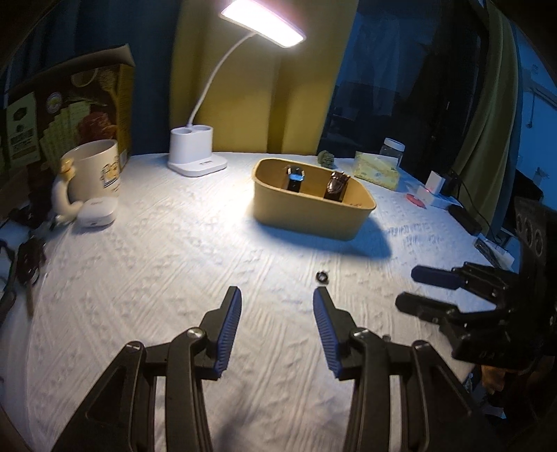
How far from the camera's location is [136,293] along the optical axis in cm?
15.6

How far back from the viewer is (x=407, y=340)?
0.17 meters

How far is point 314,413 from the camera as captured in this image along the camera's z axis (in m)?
0.11

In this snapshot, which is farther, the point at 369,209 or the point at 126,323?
the point at 369,209

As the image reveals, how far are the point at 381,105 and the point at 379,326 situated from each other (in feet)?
4.77

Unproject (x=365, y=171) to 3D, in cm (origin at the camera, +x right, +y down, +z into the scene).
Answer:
(22.0, -16.2, 47.7)

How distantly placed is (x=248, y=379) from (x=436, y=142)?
130.4 centimetres

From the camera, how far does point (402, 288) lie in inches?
8.84

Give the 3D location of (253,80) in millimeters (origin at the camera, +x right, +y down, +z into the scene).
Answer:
(-49, -345, 377)

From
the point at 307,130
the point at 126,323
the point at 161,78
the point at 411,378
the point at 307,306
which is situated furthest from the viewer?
the point at 307,130

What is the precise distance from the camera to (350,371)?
0.211ft

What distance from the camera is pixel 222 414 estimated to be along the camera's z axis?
0.330ft

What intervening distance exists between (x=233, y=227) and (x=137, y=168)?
26.5 centimetres

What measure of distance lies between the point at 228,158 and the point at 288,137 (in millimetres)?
177

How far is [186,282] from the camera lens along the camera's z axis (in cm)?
18.0

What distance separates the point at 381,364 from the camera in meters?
0.06

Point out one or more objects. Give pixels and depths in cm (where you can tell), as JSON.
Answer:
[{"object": "white cloth", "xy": [174, 261], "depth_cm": 19.6}, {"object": "small dark ring", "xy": [322, 276]}]

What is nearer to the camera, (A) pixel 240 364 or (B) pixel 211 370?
(B) pixel 211 370
